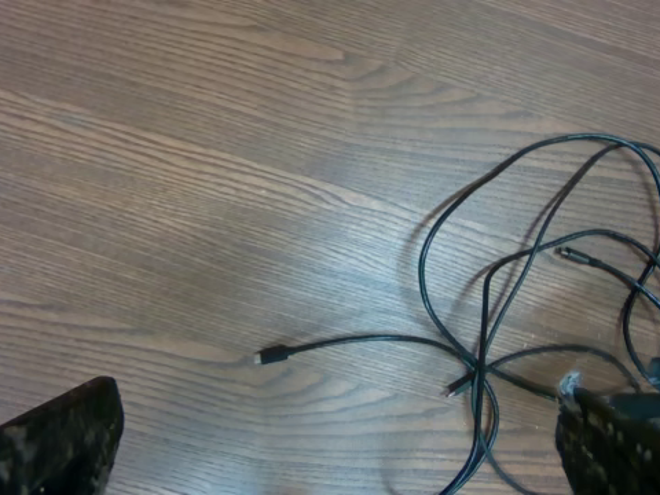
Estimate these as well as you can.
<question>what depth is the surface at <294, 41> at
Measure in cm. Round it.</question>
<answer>41 centimetres.</answer>
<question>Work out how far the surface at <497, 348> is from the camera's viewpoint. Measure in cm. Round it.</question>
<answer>39 centimetres.</answer>
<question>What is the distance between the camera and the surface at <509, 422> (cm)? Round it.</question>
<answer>39 centimetres.</answer>
